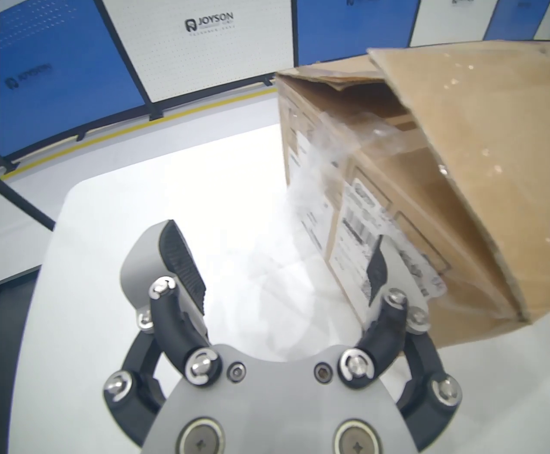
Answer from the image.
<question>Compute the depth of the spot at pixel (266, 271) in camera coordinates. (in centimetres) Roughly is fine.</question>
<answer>About 25 cm.</answer>
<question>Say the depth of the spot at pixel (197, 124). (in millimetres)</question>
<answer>About 1822 mm.</answer>
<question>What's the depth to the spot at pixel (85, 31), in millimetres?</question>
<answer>About 1379 mm.</answer>
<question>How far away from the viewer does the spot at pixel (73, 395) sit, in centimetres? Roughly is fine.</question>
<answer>About 19 cm.</answer>
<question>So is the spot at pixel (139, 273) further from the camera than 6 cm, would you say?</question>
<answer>Yep.</answer>
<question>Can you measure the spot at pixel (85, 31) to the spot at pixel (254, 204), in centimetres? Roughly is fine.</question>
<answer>About 224 cm.</answer>
